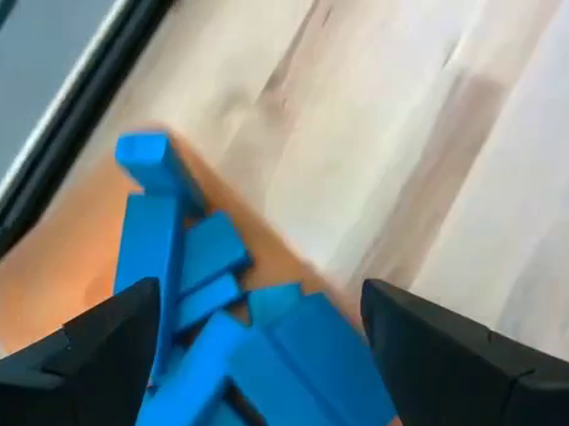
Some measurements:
Question: How far does the blue block seen at [145, 154] lie from the point of view of this shot in metres?
Answer: I'd say 0.185 m.

Question: Up or down, going by the wrist camera, to point the end effector at the blue block seen at [145, 154]?
Answer: Needs to go up.

Question: hmm, the blue block seen at [145, 154]... left of my hand or right?
Answer: Pretty sure it's left.

